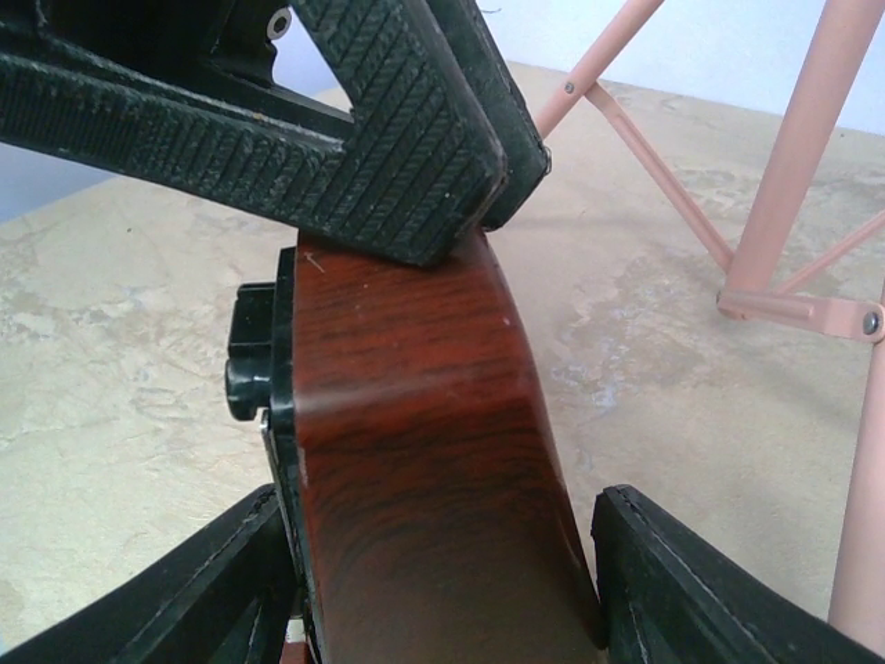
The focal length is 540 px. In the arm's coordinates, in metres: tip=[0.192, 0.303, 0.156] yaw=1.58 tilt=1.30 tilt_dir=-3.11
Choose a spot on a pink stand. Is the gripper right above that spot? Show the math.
Pink stand: at (849, 21)
Going straight down, the gripper lands at: (446, 517)
Error right in the picture ≈ 0.144 m
Error up in the picture ≈ 0.168 m
Picture right, in the arm's axes = (cos(yaw), sin(yaw)) = (cos(1.58), sin(1.58)) = (-0.009, 1.000)
Picture up, in the arm's axes = (-sin(yaw), cos(yaw)) = (-1.000, -0.009)
Move = error right × picture right + error up × picture up = 0.144 × (-0.009, 1.000) + 0.168 × (-1.000, -0.009) = (-0.169, 0.142) m
Target = tip + move = (0.192, 0.303) + (-0.169, 0.142) = (0.023, 0.445) m
Distance to move = √((-0.169)² + 0.142²) = 0.221 m
Lined up (within 0.02 m)? 0.221 ≥ 0.02, so no
